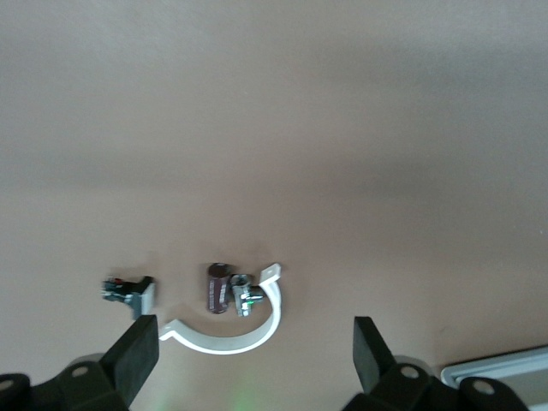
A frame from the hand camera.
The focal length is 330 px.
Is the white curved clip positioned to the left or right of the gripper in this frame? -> left
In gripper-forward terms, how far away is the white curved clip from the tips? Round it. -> 29cm
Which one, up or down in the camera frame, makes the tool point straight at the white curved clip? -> down
